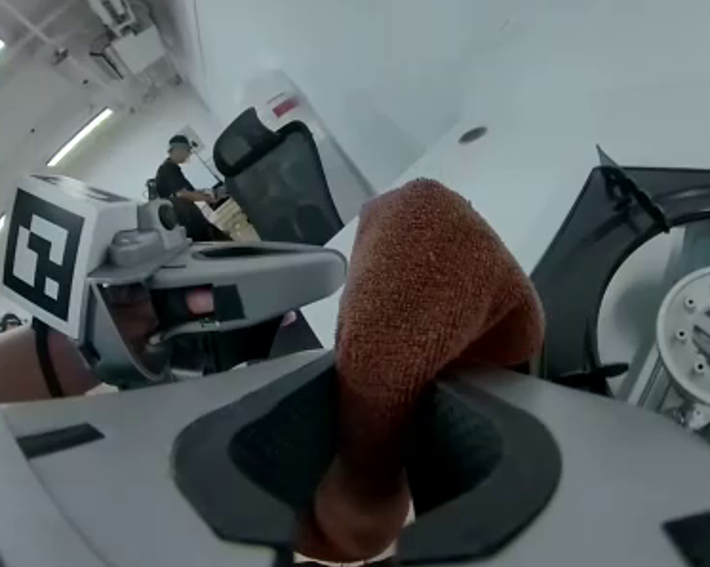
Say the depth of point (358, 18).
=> Approximately 57.8 centimeters.
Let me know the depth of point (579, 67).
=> Approximately 32.0 centimeters.
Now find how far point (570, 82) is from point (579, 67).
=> Approximately 3.7 centimeters.
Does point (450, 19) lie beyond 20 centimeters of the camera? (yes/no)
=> Yes.
